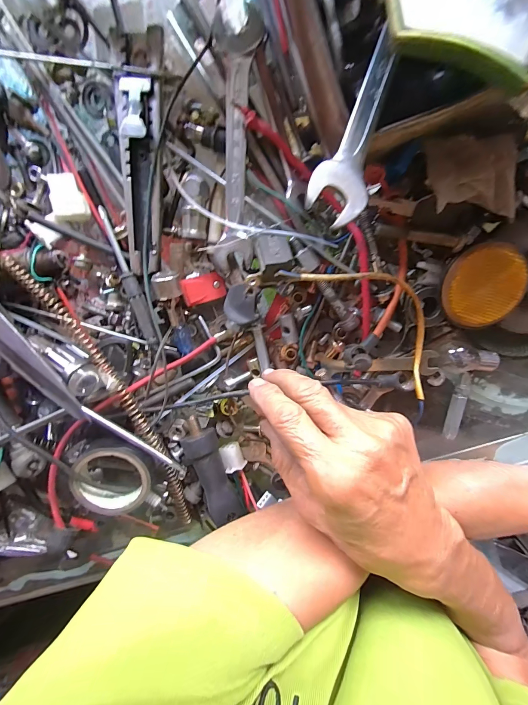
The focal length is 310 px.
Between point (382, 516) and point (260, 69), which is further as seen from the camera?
point (260, 69)

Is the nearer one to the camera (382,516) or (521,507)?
(382,516)

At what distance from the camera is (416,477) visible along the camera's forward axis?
17.4 centimetres

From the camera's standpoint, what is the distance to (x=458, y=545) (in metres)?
0.187

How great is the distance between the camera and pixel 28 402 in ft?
0.839

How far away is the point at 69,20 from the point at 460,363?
346mm

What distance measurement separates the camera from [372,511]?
0.156m

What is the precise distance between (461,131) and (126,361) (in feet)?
0.865

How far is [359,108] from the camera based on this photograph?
0.491 feet

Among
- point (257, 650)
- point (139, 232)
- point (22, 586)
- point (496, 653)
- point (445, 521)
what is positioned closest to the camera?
point (257, 650)

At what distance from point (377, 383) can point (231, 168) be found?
179mm

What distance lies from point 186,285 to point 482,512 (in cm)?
26.3

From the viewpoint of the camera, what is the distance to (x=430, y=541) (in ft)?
0.561

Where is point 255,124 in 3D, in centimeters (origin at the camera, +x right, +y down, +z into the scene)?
(-0.5, -13.3, 18.1)

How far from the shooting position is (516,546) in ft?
2.459

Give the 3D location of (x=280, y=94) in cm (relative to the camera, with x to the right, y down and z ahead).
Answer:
(1.1, -16.6, 19.9)

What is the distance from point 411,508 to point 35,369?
0.242 m

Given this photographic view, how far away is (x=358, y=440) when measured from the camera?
161mm

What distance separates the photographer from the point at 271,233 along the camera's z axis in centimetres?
20.2

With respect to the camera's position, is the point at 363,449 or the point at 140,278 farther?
the point at 140,278

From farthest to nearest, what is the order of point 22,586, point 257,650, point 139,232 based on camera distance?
1. point 22,586
2. point 139,232
3. point 257,650

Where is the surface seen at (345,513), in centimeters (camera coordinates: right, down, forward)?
(4.1, 8.1, 15.6)
